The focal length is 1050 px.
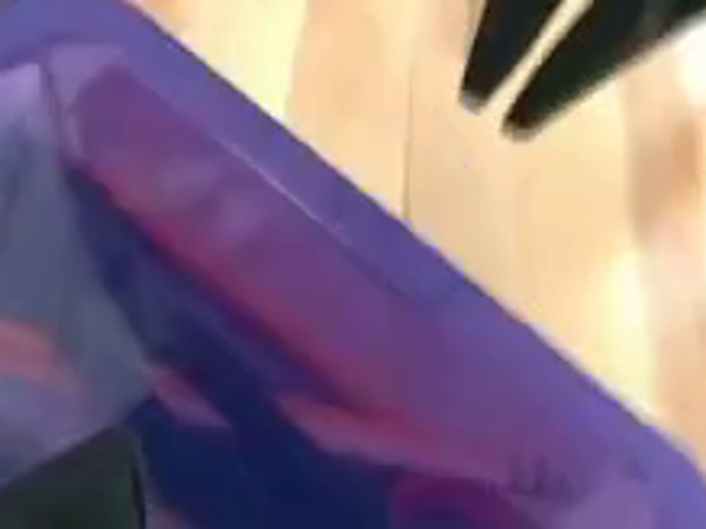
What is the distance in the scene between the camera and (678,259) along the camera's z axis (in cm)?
38.4

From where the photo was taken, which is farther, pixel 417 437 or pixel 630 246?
pixel 630 246

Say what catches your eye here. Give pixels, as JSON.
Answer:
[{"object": "school supplies", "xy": [175, 401]}]

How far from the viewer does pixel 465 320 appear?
0.232m

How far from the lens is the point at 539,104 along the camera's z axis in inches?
8.95

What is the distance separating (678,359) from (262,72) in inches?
6.67

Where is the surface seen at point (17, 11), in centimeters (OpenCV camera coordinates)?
(-7.5, -5.7, 23.6)

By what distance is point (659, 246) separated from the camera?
1.257 ft

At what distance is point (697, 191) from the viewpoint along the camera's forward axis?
1.370ft

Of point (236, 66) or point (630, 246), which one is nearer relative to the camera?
point (236, 66)

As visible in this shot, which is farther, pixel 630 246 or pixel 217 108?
pixel 630 246

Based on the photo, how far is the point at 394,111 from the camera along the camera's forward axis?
14.51 inches

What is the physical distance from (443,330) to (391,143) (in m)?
0.138

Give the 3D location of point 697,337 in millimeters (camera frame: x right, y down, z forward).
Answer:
(120, 25, 361)

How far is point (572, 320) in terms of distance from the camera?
339 mm

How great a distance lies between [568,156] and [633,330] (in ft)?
0.259

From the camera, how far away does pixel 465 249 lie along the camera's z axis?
33.9 cm
